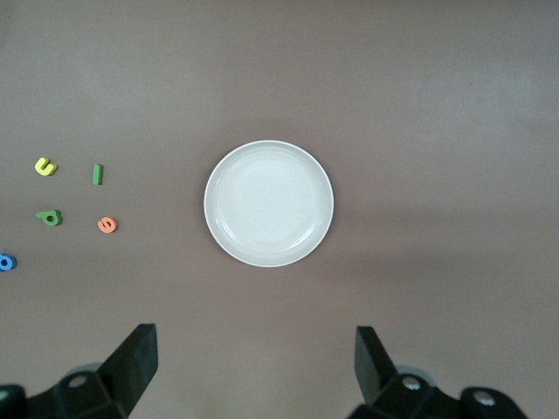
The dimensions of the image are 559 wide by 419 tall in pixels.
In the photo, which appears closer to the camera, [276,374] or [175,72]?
[175,72]

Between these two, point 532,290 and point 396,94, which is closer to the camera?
point 396,94

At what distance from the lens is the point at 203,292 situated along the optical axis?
0.571 metres

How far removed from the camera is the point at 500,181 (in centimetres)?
54.2

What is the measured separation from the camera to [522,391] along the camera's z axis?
0.625 metres

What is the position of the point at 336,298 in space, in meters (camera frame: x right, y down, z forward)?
(0.094, 0.151, 0.579)

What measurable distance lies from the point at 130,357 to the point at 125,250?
474 mm

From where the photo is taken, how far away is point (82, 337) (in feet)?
1.917

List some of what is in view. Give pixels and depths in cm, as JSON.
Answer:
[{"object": "beige plate", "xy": [269, 203], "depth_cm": 53.8}]

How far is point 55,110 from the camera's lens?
0.503 m

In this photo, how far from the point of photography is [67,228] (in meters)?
0.542

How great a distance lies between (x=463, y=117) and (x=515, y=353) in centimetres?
43.9

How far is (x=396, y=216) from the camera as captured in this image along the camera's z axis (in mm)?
550

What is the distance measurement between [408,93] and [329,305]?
0.366 metres

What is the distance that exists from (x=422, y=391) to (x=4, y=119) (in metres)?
0.641

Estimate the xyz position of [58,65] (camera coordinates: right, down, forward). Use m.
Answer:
(-0.326, -0.214, 0.490)

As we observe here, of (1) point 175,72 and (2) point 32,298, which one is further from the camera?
(2) point 32,298

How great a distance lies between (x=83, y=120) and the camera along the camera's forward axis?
507mm
